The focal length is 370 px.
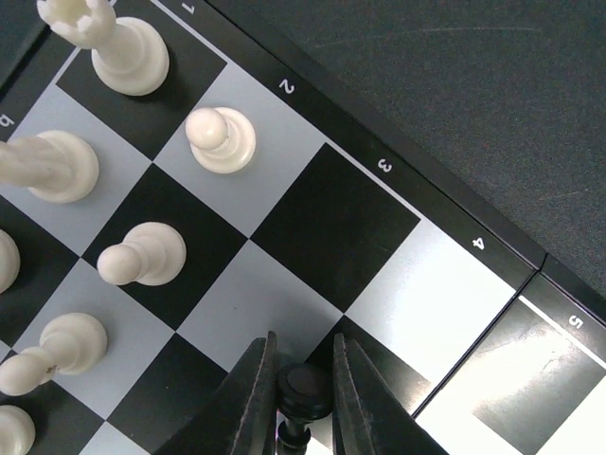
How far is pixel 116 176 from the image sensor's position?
0.310 feet

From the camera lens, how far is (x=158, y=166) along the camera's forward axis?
94 millimetres

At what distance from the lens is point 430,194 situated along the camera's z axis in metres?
0.09

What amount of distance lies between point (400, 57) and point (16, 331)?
0.427 ft

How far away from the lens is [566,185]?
0.11 metres

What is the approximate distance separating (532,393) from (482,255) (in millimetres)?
40

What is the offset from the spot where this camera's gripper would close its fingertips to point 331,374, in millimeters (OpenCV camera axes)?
(7, 5, 1)

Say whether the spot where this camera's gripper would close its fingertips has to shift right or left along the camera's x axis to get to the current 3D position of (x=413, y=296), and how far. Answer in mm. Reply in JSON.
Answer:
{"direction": "right", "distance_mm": 28}

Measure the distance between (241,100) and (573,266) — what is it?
0.11 meters

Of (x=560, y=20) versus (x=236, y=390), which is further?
(x=560, y=20)

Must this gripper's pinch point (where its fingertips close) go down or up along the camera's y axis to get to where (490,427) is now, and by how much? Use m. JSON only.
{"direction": "down", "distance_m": 0.020}

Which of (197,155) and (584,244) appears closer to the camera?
(197,155)

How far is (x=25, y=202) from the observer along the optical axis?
0.313 ft

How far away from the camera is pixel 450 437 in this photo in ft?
0.32

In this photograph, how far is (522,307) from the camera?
9.6 centimetres

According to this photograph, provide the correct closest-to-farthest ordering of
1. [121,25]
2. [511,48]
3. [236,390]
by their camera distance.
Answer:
[236,390], [121,25], [511,48]

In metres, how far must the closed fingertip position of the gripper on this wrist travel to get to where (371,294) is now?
0.02

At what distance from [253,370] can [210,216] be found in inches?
1.60

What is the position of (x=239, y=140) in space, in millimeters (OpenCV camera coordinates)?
(-15, -21, 87)

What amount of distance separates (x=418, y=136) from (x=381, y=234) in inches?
1.36

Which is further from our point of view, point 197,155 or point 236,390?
point 197,155

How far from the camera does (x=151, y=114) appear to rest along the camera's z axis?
0.09 m

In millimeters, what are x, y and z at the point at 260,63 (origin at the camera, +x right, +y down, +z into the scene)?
(-11, -42, 93)

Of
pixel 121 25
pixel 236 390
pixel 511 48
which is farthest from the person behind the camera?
pixel 511 48

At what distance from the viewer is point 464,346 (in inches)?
3.81

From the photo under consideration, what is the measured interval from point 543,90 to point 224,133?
94 millimetres

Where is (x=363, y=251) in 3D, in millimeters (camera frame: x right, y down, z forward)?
(15, 6, 95)
